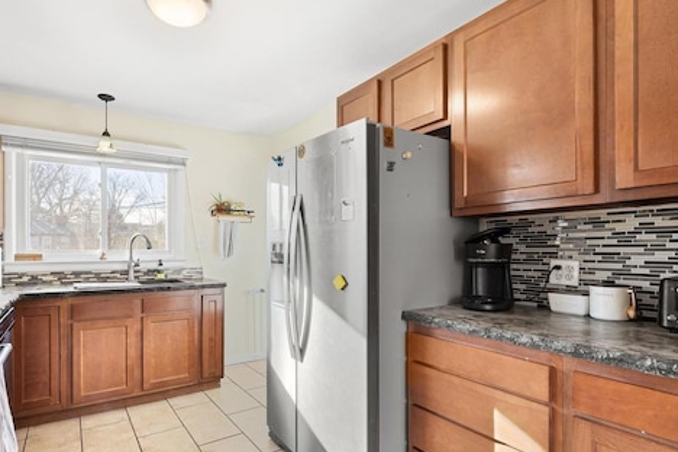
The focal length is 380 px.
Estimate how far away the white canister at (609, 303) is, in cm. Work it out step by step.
Edges: (588, 301), (634, 301)
Actual size ≈ 18.4 cm
Size in pixels = 634 - 588 = 46 px
Distance from the camera = focal length * actual size / size in pixels = 380 * 18.4 / 46 = 152.0 cm
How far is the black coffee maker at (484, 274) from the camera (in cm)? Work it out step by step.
Edges: (488, 228), (488, 311)
Actual size ≈ 37.5 cm
Size in pixels = 311 - 228 = 83 px
Distance from the camera = focal length * actual size / size in pixels = 380 * 37.5 / 83 = 171.7 cm
